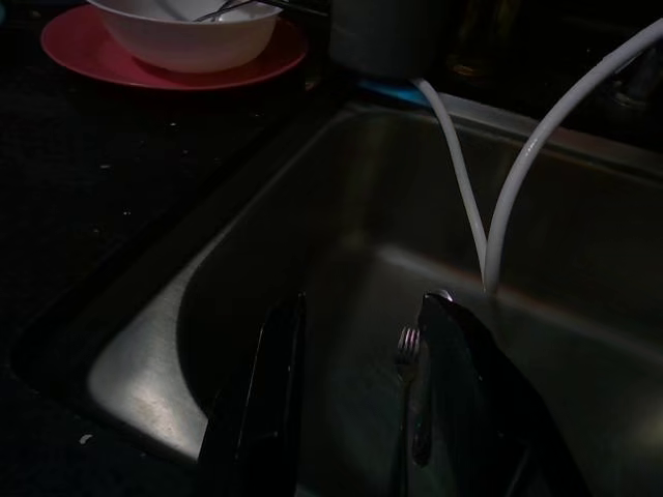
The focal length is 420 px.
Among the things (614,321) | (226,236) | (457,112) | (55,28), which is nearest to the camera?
(226,236)

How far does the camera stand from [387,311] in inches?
18.98

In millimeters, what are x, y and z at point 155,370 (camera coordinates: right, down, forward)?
(-82, 62, 194)

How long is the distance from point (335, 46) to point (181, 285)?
27.8 centimetres

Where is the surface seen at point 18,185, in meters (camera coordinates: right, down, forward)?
(-0.174, -0.029, 0.231)

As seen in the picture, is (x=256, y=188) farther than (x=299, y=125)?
No

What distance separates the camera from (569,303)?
0.485 metres

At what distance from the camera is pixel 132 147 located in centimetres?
27.0

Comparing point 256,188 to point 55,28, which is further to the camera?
point 55,28

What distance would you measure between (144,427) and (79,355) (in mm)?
47

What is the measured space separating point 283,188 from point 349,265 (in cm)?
19.3

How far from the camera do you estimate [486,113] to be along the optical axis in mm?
417

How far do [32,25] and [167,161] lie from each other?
25.3 cm

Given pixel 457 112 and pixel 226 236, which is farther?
pixel 457 112

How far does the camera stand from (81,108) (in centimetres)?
29.7

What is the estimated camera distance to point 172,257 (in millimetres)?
238

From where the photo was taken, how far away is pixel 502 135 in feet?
1.356

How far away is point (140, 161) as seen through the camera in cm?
26.1

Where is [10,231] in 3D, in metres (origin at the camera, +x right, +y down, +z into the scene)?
(-0.159, -0.004, 0.206)

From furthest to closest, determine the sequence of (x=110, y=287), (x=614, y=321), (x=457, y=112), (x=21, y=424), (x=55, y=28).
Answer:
(x=614, y=321), (x=457, y=112), (x=55, y=28), (x=110, y=287), (x=21, y=424)

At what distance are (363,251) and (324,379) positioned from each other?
0.163m

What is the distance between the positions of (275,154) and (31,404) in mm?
223

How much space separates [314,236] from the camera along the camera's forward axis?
0.438 metres
